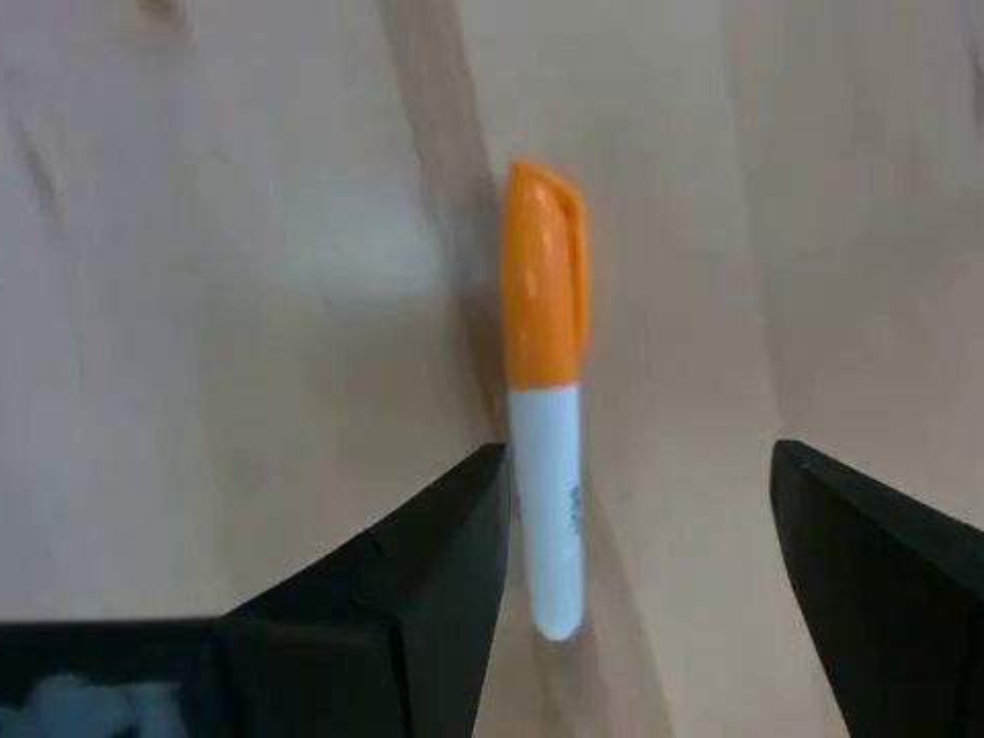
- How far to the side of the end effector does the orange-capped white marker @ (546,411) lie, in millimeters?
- 18 millimeters to the left.
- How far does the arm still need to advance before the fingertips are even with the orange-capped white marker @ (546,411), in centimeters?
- 1.0 centimeters.
